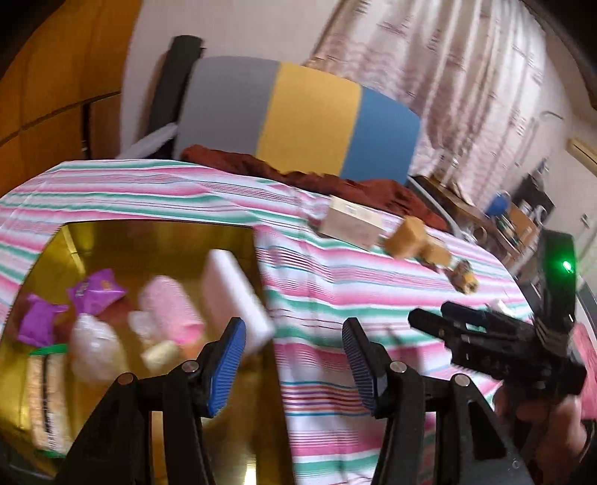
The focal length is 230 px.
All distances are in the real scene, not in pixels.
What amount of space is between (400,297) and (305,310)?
0.16 metres

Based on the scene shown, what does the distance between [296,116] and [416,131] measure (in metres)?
0.63

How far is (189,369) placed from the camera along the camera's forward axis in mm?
71

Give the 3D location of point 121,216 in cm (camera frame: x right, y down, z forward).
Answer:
(-27.5, -7.1, 28.6)

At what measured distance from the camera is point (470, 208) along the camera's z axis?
104.8cm

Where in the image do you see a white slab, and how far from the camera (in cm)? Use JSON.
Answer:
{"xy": [235, 295], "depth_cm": 18.0}

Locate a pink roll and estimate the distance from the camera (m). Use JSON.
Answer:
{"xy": [168, 310], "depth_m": 0.176}

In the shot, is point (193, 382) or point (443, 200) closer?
point (193, 382)

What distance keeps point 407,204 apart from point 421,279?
1.513ft

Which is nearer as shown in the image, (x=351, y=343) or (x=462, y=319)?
(x=351, y=343)

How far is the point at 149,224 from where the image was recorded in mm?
230

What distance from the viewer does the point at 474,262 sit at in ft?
1.74

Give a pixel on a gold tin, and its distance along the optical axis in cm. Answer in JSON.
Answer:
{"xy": [157, 239], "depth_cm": 24.3}

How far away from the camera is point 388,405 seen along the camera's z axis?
61 millimetres

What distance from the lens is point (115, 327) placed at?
171mm

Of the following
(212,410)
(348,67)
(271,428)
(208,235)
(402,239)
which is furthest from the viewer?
(348,67)

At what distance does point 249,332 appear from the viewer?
0.17 metres

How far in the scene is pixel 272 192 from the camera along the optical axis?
434 millimetres

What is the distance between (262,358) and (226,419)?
0.07 metres

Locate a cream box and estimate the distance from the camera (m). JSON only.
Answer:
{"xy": [353, 222], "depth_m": 0.353}

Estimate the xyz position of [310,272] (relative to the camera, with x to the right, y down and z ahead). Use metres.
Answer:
(0.022, 0.015, 0.296)
